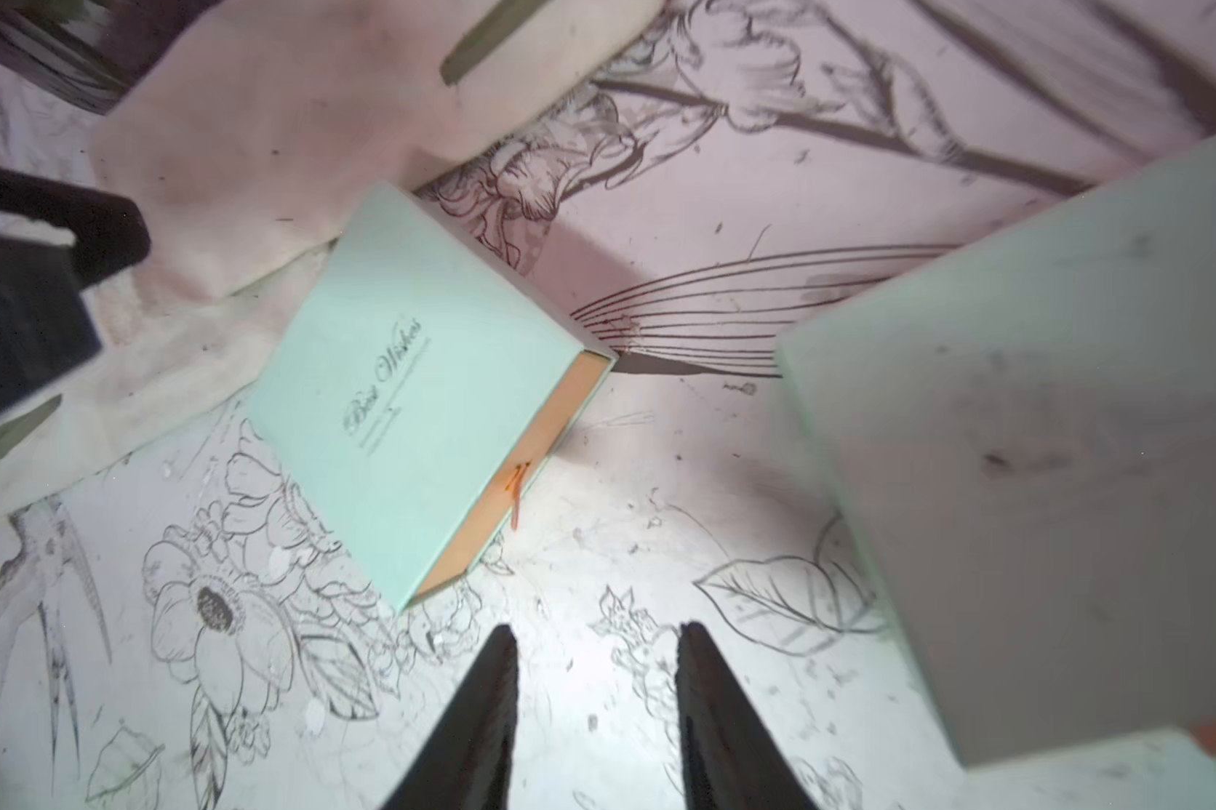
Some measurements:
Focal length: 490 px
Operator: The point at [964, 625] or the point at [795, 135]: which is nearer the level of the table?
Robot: The point at [795, 135].
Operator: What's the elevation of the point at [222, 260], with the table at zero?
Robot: 0.7 inches.
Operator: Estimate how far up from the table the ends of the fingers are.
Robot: 2.5 inches.
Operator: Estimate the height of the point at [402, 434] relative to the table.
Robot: 1.4 inches.
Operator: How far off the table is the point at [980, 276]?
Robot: 1.4 inches.
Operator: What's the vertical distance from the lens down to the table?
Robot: 6.3 inches.
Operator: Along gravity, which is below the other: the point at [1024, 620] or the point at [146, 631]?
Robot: The point at [146, 631].
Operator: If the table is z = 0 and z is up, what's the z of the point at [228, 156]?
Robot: 0.7 inches.
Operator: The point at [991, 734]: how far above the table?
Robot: 1.4 inches.
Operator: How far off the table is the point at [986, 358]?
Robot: 1.4 inches.
